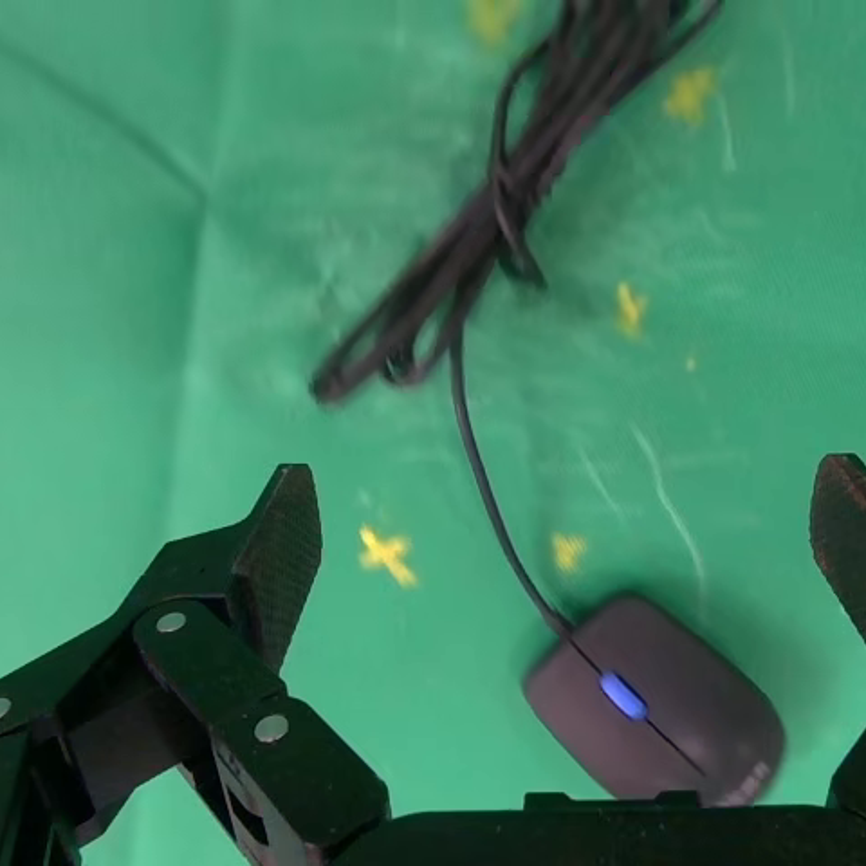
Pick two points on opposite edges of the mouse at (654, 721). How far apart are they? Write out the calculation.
Real size ≈ 6.1 cm
Edges: (599, 782), (719, 651)
Size in the image = √((719 - 599)² + (782 - 651)²) = 178 px
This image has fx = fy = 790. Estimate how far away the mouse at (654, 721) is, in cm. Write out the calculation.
Depth = focal length · real size / size in the image = 790 · 6.1 / 178 = 27.1 cm
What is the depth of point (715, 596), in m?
0.273
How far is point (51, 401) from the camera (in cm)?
19.2
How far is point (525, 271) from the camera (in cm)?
20.6
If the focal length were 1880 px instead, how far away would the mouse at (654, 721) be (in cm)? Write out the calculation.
Depth = focal length · real size / size in the image = 1880 · 6.1 / 178 = 64.4 cm
